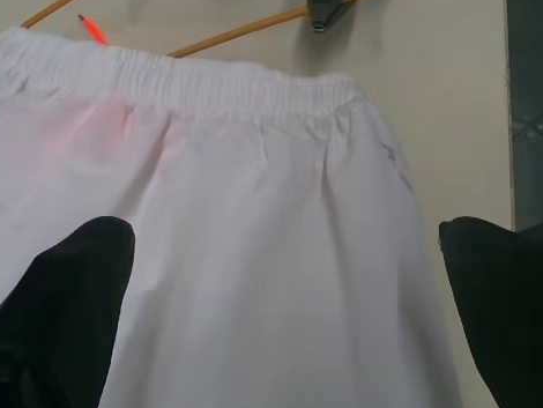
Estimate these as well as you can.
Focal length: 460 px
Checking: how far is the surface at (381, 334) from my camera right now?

Looks like 13.7 cm.

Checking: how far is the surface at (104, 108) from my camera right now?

Looks like 20.7 cm.

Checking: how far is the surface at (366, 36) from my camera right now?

Looks like 23.8 cm.

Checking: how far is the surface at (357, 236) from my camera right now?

Looks like 15.7 cm.

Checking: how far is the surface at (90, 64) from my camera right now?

Looks like 22.1 cm.

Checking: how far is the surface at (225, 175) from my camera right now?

Looks like 18.0 cm.

